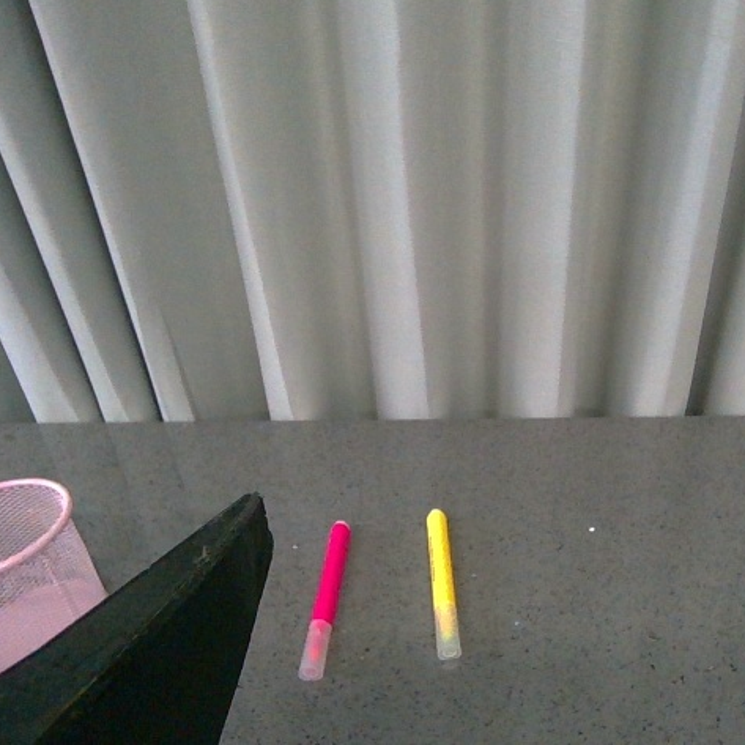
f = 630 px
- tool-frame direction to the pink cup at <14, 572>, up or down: down
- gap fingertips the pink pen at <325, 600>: 377 mm
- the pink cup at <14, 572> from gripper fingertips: 378 mm
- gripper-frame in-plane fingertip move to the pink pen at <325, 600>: 107 mm to the left, then 285 mm down
